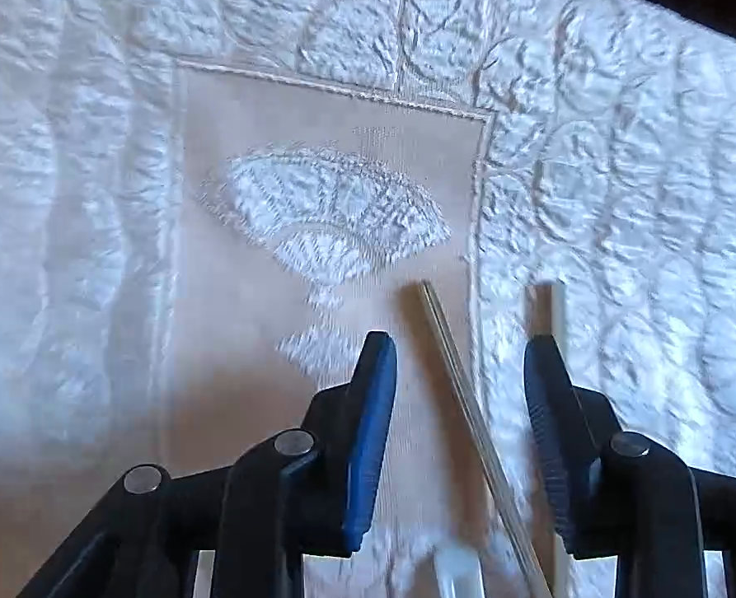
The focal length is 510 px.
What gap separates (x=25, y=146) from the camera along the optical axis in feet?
0.44

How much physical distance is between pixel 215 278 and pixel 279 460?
0.08m

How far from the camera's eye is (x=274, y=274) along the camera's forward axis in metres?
0.15

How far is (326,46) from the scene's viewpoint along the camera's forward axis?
139 millimetres

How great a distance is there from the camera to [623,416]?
0.16 meters

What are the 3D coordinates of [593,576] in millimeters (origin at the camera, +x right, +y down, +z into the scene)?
(72, 100, 145)

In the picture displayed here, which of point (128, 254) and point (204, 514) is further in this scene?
point (128, 254)

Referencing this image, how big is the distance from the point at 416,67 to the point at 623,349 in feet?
0.40

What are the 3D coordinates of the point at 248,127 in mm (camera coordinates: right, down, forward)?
(-37, -50, 145)

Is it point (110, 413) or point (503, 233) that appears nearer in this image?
point (110, 413)

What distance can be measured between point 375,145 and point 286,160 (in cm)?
2.8

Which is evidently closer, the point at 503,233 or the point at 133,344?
the point at 133,344

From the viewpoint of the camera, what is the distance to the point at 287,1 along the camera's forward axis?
0.435 ft

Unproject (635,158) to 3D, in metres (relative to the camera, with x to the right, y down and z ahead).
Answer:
(0.098, -0.051, 0.163)

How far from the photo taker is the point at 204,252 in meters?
0.15

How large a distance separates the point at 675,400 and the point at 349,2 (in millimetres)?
184

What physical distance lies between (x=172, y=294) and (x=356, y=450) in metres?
0.09

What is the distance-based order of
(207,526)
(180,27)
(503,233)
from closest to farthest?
(207,526)
(180,27)
(503,233)

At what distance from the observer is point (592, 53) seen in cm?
14.8

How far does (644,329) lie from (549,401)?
0.10 m

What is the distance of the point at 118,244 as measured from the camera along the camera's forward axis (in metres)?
0.14

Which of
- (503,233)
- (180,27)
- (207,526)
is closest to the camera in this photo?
(207,526)

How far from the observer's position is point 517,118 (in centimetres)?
15.3
